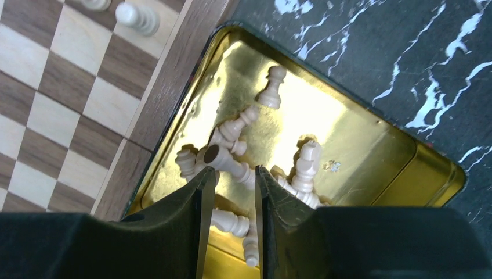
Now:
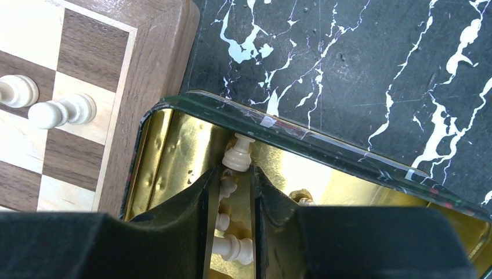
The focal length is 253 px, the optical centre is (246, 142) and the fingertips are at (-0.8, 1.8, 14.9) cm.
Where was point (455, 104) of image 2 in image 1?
[446, 83]
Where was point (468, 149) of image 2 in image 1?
[448, 123]
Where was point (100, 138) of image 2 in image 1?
[156, 52]
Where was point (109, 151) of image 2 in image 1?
[161, 65]
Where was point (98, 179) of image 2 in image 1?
[145, 89]
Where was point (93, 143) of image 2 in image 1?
[149, 56]
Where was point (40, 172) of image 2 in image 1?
[95, 74]
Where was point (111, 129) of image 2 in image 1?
[167, 46]
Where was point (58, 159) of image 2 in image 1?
[114, 65]
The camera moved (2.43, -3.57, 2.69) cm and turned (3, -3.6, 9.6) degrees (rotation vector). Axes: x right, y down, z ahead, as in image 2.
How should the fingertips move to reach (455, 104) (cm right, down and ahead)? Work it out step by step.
Match in image 1: (446, 83)
Lens distortion: small
Corrected for the turn = (446, 83) rotated by (-3, 3.6, -9.6) degrees = (458, 59)
Parallax in y = 59 - 104 = -45 px
Pixels from centre = 59 - 142 = -83 px
Depth = (focal length × move down - pixels from centre × move ahead) / parallax = (253 × (-3.57) - (-83) × 2.69) / (-45) = (-903.21 - (-223.27)) / (-45) = -679.94 / (-45) = 15.1 cm
Right of the camera ≈ 12.7 cm
Down from the camera ≈ -2.3 cm
From the fingertips = (right, down, depth) - fingertips = (12.7, -2.3, 15.1) - (-0.8, 1.8, 14.9) = (13.5, -4.1, 0.2) cm
If I closed now, would that point be between the fingertips? no
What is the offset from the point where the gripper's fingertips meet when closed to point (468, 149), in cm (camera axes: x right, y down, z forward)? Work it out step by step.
Match in image 1: (448, 123)
Lens distortion: small
Corrected for the turn = (448, 123) rotated by (-3, 3.6, -9.6) degrees = (469, 99)
Parallax in y = 99 - 149 = -50 px
Pixels from centre = 99 - 142 = -43 px
Depth = (focal length × move down - pixels from centre × move ahead) / parallax = (253 × (-3.57) - (-43) × 2.69) / (-50) = (-903.21 - (-115.67)) / (-50) = -787.54 / (-50) = 15.8 cm
Right of the camera ≈ 14.1 cm
Down from the camera ≈ 0.5 cm
From the fingertips = (right, down, depth) - fingertips = (14.1, 0.5, 15.8) - (-0.8, 1.8, 14.9) = (14.9, -1.3, 0.9) cm
If I closed now, would that point be between the fingertips? no
